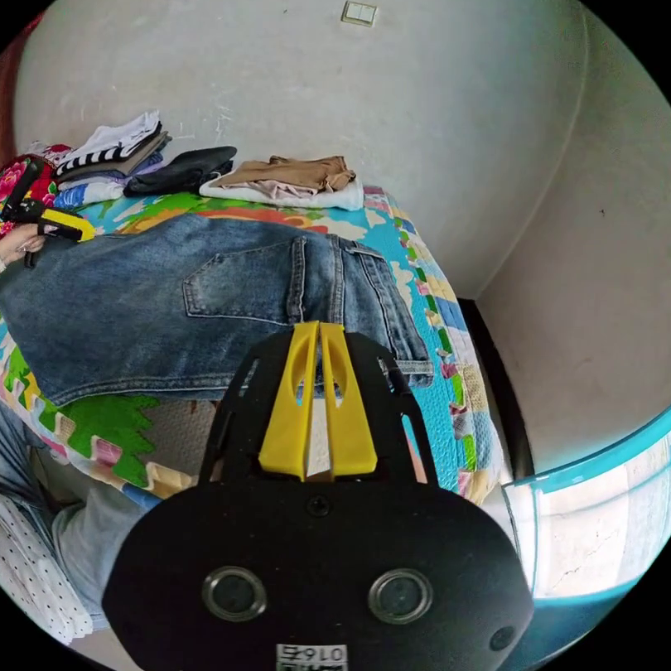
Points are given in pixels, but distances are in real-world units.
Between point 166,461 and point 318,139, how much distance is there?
124.0cm

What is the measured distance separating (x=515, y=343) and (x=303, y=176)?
167.0cm

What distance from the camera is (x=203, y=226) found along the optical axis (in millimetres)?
409

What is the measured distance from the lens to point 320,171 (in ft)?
2.39

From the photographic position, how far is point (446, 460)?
0.28m

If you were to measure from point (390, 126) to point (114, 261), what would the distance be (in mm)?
1190

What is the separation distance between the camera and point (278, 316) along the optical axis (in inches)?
12.78

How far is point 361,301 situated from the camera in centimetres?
35.3

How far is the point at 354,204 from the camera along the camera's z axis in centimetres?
69.2

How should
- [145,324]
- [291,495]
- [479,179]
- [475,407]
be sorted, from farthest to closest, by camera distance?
[479,179], [475,407], [145,324], [291,495]

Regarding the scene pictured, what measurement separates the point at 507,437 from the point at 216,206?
6.400 ft

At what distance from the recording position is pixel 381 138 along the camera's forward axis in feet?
2.82

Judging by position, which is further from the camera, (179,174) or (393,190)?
(393,190)

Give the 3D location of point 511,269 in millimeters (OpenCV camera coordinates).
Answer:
(1310, -470, 1416)

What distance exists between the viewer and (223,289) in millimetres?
340

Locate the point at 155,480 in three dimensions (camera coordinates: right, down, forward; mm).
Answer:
(-198, 165, 184)

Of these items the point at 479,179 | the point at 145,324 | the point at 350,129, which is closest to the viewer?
the point at 145,324

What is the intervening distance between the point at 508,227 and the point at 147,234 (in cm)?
186.9

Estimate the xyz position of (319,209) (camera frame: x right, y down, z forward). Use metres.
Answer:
(-0.048, -0.399, 0.681)

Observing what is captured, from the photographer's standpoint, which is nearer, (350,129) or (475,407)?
(475,407)

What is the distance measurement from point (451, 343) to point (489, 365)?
149.0cm

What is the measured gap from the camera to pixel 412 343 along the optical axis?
33.2 cm

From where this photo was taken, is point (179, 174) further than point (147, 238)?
Yes
